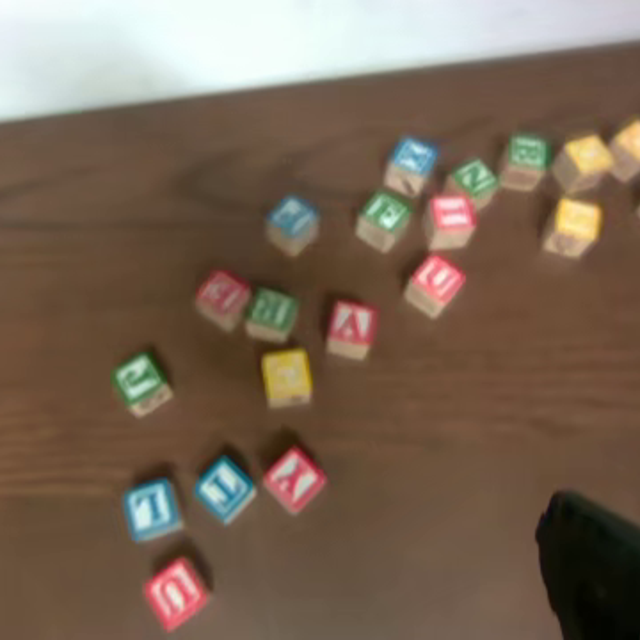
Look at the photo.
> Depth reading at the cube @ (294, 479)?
0.374 metres
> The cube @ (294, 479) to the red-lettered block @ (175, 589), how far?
0.099 metres
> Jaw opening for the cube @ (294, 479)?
0.033 metres
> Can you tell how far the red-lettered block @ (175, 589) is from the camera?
0.353 metres
